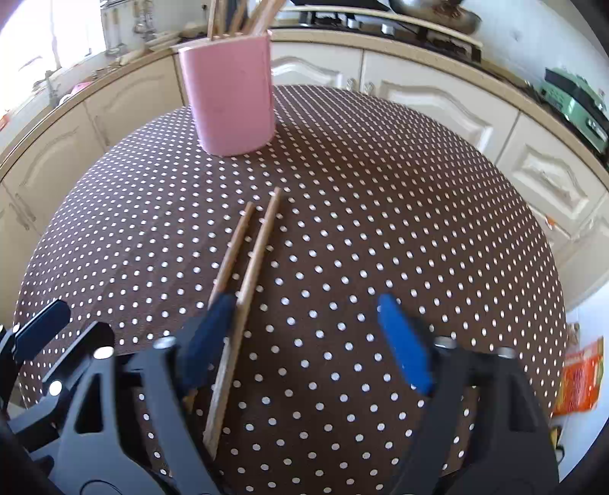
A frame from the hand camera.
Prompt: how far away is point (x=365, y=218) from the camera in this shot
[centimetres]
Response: 15.7 centimetres.

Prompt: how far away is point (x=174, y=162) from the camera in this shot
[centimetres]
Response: 19.8 centimetres.

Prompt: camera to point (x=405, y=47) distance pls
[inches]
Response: 14.2 inches.

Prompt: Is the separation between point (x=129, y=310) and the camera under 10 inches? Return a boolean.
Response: True

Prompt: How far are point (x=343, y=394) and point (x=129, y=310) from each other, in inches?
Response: 5.2 inches.

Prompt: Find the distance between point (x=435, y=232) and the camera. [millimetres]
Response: 151 millimetres.

